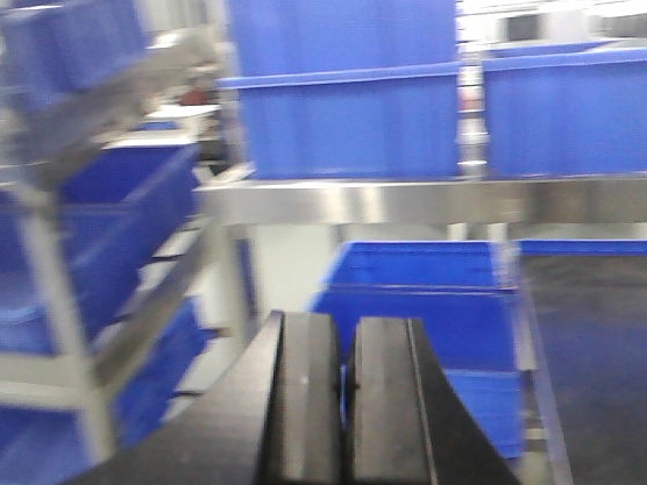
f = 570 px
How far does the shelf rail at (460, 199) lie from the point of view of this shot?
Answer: approximately 76.5 cm
